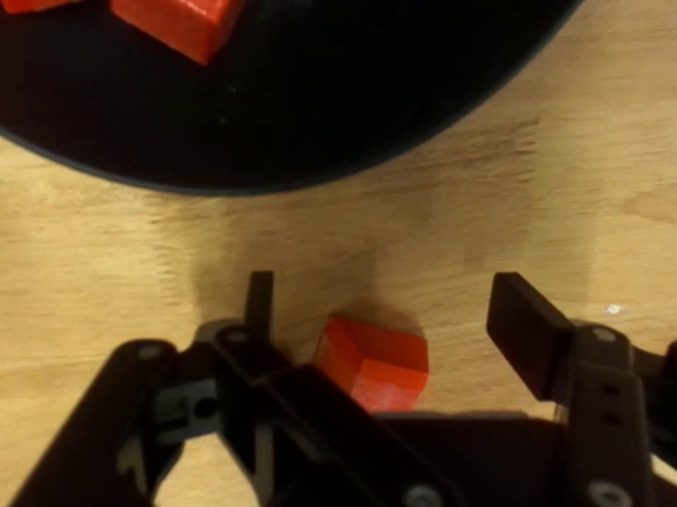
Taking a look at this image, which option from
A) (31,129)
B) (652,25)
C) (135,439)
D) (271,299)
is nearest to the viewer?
(135,439)

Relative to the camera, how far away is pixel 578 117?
0.597ft

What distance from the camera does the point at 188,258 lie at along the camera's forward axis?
18.4 cm

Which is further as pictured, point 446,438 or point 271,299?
point 271,299

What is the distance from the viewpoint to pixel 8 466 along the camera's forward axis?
207 millimetres

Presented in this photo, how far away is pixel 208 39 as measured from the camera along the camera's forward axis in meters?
0.129

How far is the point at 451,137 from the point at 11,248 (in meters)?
0.159

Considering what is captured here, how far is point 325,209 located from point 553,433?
0.109 metres

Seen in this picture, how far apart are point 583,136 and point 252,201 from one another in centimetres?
11.6

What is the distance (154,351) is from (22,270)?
104 millimetres

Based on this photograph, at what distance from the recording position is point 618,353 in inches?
4.65

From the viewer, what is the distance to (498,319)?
0.163 metres

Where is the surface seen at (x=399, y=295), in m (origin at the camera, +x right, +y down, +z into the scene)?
(0.023, 0.016, 0.198)

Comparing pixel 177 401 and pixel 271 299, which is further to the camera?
pixel 271 299

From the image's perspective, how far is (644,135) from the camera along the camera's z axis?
187mm

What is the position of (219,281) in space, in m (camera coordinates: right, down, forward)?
(-0.044, 0.010, 0.188)

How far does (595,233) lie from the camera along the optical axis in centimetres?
19.8
